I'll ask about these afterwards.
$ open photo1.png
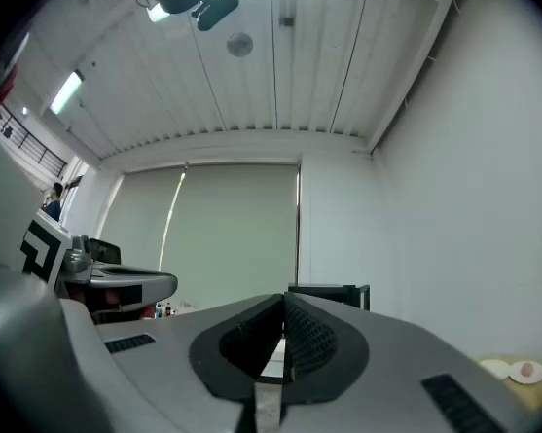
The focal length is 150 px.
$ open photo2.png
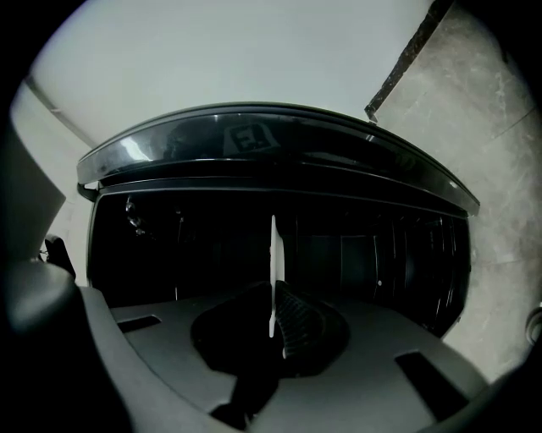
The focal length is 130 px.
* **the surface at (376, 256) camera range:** 1.5 ft
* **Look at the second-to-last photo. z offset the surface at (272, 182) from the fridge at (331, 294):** 4.2 ft
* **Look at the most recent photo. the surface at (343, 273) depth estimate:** 1.4 ft
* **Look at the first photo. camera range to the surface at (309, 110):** 5.8 ft
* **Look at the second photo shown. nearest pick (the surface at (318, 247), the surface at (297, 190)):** The surface at (297, 190)
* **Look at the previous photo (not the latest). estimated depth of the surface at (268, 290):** 5.2 ft
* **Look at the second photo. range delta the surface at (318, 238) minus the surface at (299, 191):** 1.1 ft
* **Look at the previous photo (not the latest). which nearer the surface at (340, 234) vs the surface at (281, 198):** The surface at (340, 234)
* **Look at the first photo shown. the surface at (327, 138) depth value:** 6.6 ft
